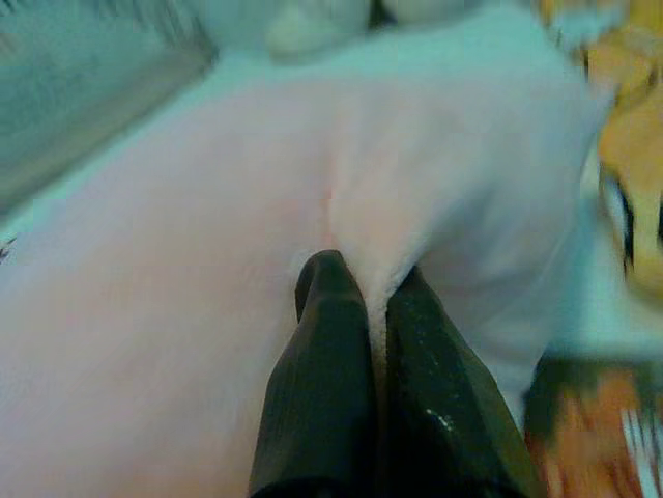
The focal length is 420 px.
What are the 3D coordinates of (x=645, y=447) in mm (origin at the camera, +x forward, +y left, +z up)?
(182, -137, -88)

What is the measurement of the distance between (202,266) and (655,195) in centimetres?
31.2

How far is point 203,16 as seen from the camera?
1124mm

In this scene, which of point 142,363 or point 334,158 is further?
point 334,158

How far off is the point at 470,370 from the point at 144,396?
63mm

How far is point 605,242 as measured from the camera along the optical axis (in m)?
0.276

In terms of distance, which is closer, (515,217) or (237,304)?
(237,304)

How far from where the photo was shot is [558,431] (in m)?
0.196

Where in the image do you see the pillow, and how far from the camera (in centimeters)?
[186,280], 10.4 centimeters

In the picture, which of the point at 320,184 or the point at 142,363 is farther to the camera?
the point at 320,184

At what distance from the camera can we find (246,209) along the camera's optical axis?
11.7 centimetres

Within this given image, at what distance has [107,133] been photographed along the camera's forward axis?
32.94 inches

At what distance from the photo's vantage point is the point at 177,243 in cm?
11.2

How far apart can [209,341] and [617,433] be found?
195mm

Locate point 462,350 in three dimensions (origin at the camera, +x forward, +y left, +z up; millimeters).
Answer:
(63, -20, -16)

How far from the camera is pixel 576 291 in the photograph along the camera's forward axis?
0.840ft

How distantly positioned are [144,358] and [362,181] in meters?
0.067

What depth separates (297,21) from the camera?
0.903m
